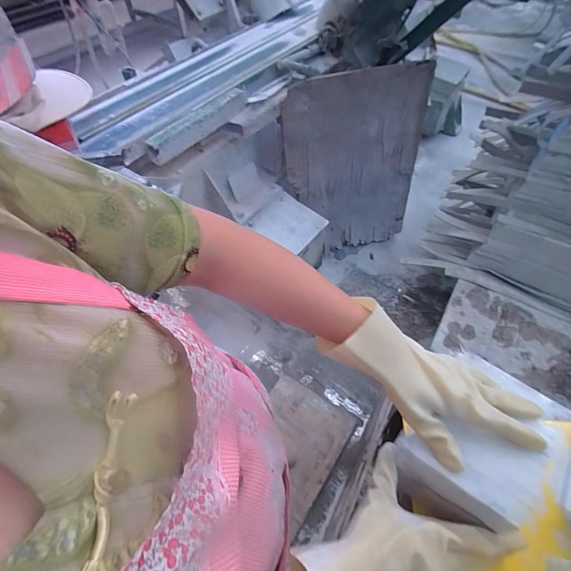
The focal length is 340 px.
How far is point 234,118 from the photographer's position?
1.108m

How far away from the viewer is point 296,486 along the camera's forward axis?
1044 millimetres

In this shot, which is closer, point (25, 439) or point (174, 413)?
point (25, 439)

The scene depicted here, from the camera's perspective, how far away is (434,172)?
203.8 cm

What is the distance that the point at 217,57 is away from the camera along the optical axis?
4.351 ft

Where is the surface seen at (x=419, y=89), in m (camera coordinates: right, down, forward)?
(0.477, -0.699, 1.199)

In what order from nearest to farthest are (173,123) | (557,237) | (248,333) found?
(173,123) → (557,237) → (248,333)

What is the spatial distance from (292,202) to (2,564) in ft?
4.219

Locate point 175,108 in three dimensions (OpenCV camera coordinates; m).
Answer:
(-0.333, -0.539, 1.022)

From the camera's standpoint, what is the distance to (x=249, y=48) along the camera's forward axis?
1.369 metres

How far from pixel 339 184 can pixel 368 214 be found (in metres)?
0.226

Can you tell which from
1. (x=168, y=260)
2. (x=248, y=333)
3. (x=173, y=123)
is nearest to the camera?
(x=168, y=260)

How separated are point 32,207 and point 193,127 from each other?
0.917 m

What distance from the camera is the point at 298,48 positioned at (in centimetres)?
129.2

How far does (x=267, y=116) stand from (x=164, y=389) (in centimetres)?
119.4

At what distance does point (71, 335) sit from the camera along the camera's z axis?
0.148 m

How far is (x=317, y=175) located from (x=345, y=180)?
4.75 inches

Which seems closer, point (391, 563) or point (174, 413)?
point (174, 413)

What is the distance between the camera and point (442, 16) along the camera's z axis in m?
1.041

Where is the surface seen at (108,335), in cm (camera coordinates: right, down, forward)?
(-8.4, 2.4, 15.9)

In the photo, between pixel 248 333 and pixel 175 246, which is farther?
pixel 248 333

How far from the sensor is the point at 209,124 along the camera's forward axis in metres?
1.016

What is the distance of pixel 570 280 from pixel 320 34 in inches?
50.10
